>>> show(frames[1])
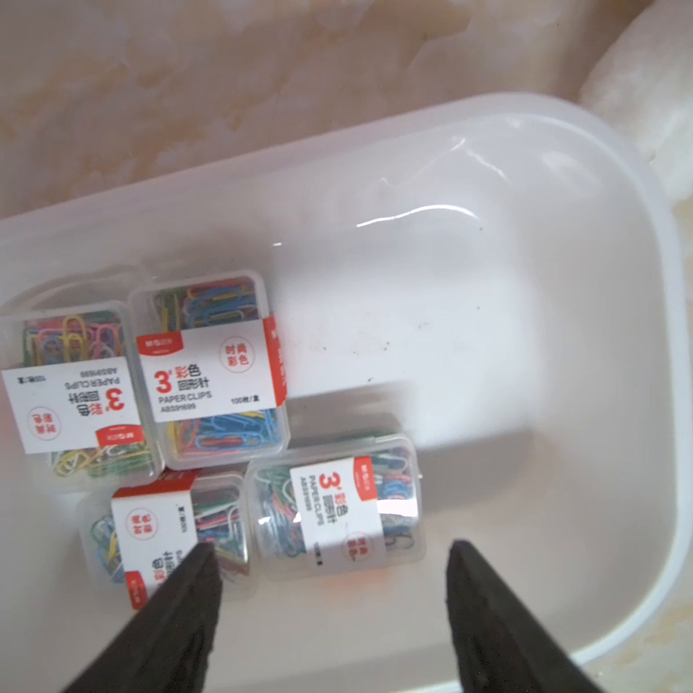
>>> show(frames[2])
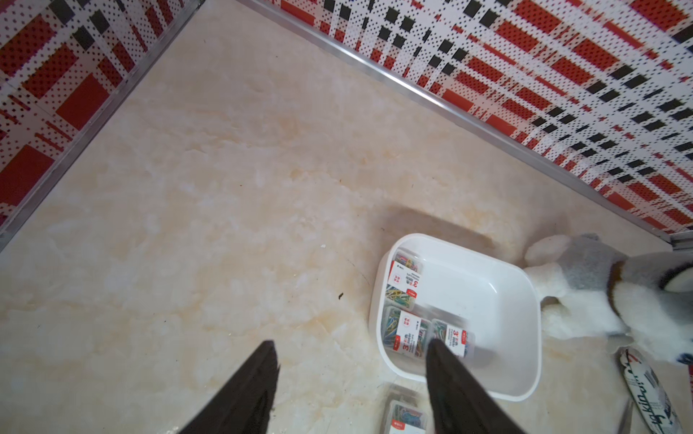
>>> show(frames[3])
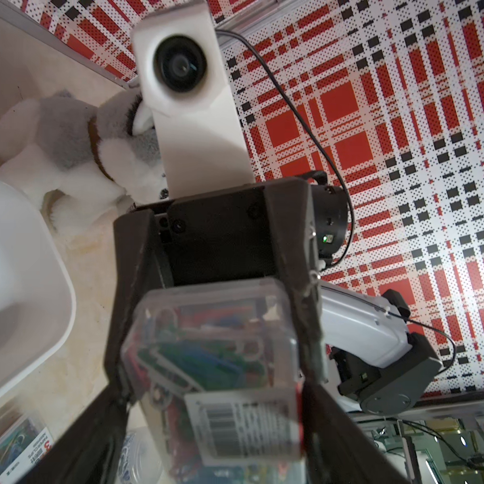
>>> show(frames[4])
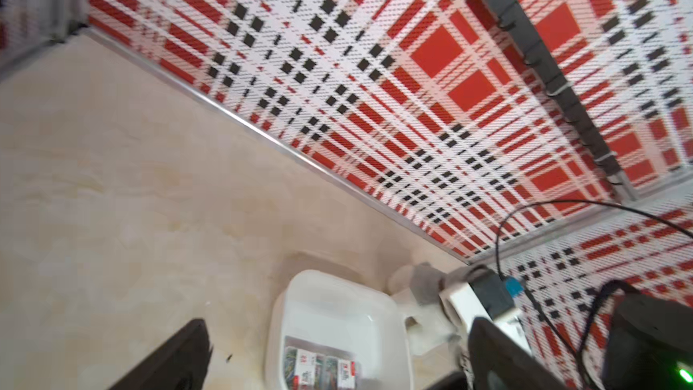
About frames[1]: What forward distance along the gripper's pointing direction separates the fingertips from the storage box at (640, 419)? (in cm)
4.0 centimeters.

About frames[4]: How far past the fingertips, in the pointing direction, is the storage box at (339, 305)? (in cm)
27.1 centimeters.

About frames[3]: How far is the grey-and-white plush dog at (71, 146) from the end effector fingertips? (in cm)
29.2 centimeters.

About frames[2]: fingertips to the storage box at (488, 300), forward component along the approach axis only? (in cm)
23.9 centimeters.

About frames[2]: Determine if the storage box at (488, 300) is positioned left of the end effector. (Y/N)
N.

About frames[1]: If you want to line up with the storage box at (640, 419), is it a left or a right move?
Right.

